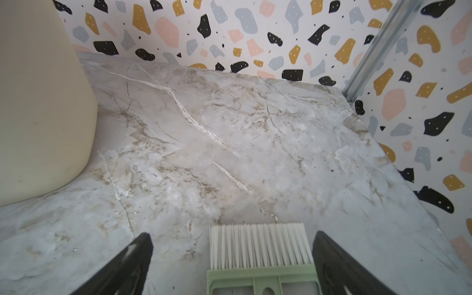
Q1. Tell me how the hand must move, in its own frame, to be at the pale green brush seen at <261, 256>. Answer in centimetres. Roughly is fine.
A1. 3 centimetres to the right; 8 centimetres down; 4 centimetres forward

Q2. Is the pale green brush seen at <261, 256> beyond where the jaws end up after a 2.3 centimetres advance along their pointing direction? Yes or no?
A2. yes

